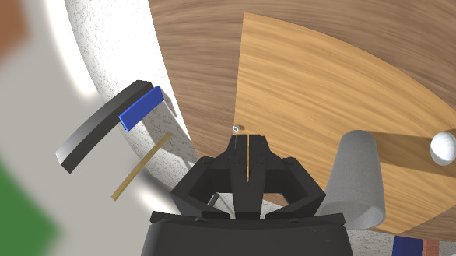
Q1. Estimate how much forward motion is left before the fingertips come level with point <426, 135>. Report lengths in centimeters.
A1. 3.0 cm

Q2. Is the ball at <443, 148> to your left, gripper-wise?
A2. nope

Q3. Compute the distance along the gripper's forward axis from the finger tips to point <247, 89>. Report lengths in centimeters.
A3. 13.5 cm

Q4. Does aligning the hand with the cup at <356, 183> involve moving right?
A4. yep

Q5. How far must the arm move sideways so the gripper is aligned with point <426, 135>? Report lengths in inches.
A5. 8.6 in to the right

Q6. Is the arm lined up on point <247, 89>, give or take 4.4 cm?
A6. yep

